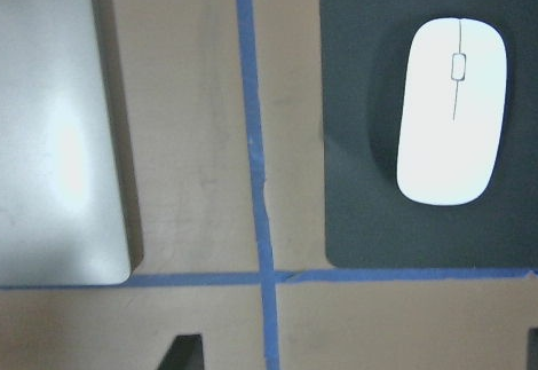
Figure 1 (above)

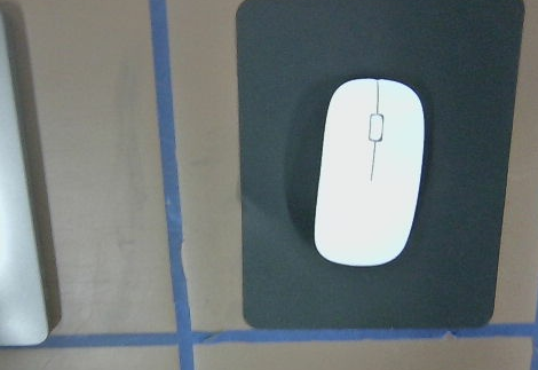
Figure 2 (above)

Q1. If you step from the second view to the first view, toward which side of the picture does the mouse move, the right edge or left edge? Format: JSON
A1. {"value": "right edge"}

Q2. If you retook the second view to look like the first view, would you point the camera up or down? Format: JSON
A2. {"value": "down"}

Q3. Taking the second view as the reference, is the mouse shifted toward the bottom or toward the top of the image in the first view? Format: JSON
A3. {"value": "toward the top"}

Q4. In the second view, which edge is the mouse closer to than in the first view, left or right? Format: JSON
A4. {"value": "left"}

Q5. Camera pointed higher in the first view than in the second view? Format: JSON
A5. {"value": "no"}

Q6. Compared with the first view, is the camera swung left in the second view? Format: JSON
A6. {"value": "no"}

